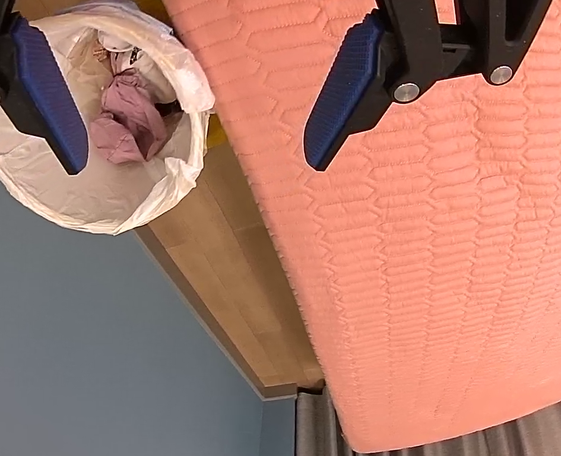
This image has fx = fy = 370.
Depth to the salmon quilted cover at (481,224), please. Roughly 16.0 inches
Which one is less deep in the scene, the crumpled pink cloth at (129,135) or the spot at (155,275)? The crumpled pink cloth at (129,135)
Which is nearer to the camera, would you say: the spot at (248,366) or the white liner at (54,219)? The white liner at (54,219)
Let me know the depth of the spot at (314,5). Roughly 10.2 inches
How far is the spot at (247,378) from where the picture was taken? Roughly 60.1 inches
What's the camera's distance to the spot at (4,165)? Roughly 12.7 inches
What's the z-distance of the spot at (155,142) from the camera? Roughly 16.9 inches
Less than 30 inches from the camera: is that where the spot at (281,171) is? Yes
